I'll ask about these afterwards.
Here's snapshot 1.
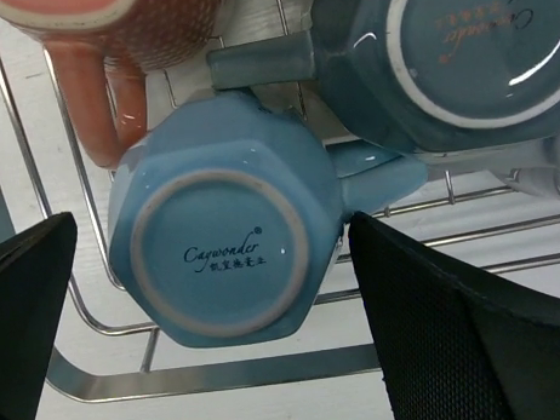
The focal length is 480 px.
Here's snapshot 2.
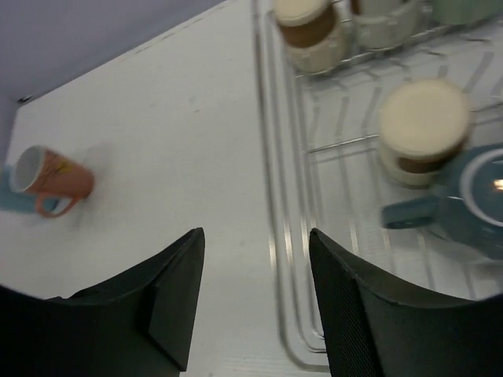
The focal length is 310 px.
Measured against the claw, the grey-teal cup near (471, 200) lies right.
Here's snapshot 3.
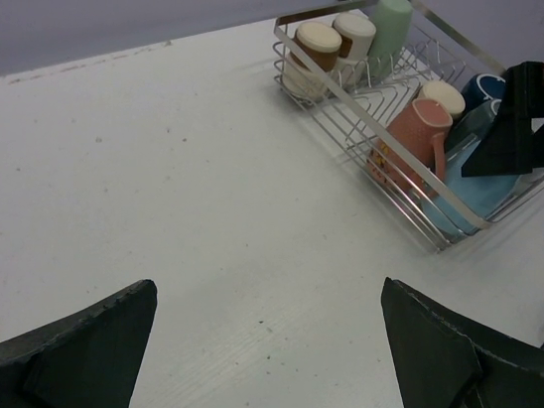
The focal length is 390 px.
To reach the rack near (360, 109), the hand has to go right.
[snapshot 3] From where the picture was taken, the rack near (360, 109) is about 19 inches away.
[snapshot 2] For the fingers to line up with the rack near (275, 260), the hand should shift 1 inch to the right.
